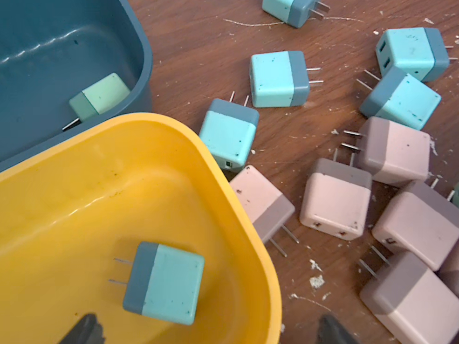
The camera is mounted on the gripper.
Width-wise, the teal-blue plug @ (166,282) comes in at 0.044 meters.
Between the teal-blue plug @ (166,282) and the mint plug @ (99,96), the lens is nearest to the teal-blue plug.
